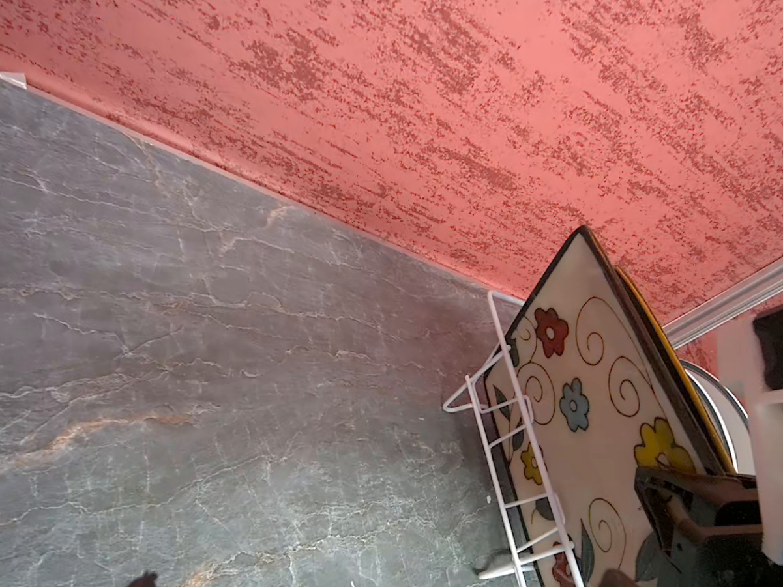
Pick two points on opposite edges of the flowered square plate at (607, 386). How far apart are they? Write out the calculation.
True size: about 19.3 cm
Edge pixels: (522, 308), (653, 558)
Size in the image = sqrt((653 - 522)^2 + (558 - 308)^2) = 282 px
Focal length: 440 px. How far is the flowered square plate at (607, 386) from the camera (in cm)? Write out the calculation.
Distance from the camera = focal length * true size / size in the image = 440 * 19.3 / 282 = 30.1 cm
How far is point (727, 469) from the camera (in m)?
0.235
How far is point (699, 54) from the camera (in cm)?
41.0
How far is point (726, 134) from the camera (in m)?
0.483
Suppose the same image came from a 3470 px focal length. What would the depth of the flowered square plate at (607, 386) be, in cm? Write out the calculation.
Distance from the camera = focal length * true size / size in the image = 3470 * 19.3 / 282 = 237.5 cm
